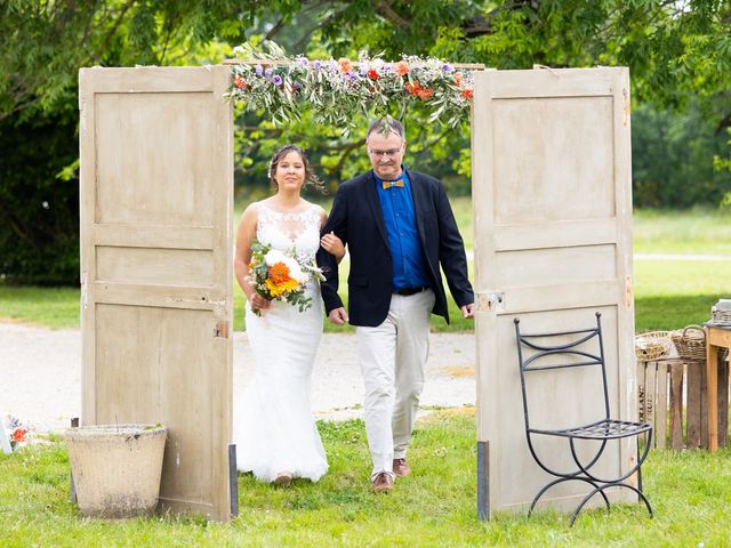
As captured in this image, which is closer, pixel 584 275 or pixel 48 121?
pixel 584 275

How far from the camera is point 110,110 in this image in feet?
43.9

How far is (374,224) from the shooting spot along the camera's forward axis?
14.4m

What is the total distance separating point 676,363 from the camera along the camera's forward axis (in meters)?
16.6

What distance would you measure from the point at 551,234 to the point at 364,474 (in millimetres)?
2890

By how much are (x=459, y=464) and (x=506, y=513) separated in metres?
2.80

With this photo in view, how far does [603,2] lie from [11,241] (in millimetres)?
27125

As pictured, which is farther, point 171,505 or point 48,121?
point 48,121

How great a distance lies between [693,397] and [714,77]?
11331 millimetres

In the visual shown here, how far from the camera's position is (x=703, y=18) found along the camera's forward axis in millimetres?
25406

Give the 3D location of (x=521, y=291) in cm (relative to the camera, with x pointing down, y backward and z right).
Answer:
(9, -1302, 82)

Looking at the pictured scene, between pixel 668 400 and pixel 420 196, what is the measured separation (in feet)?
14.7

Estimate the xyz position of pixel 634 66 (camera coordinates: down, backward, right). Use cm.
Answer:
(-229, -2730, 297)

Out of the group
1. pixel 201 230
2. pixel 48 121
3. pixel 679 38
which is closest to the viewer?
pixel 201 230

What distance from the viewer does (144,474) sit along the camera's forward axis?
1302 cm

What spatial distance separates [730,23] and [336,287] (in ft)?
43.9

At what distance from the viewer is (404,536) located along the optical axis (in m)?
12.1

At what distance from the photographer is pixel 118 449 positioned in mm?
12867

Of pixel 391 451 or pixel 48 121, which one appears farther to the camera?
pixel 48 121

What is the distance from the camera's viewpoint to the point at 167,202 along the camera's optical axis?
43.2 ft

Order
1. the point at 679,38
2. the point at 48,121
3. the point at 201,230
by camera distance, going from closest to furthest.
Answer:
1. the point at 201,230
2. the point at 679,38
3. the point at 48,121

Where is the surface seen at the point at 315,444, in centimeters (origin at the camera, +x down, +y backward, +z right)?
(106, -1534, -31)

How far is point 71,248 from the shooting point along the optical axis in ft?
158
